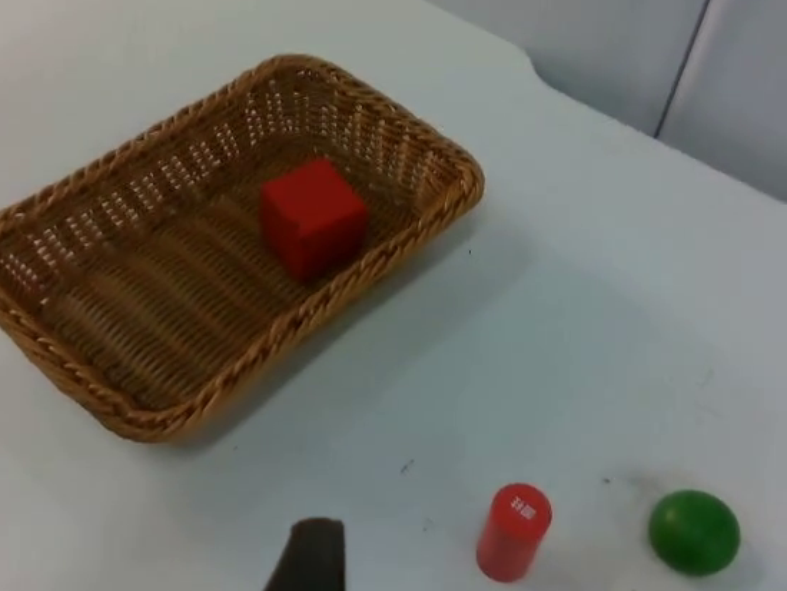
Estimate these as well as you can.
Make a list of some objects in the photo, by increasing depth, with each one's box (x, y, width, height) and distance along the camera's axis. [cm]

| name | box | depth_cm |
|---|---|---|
| red cylinder | [476, 484, 76, 98] | 41.5 |
| green ball | [648, 489, 93, 88] | 43.6 |
| red cube | [260, 159, 108, 123] | 52.1 |

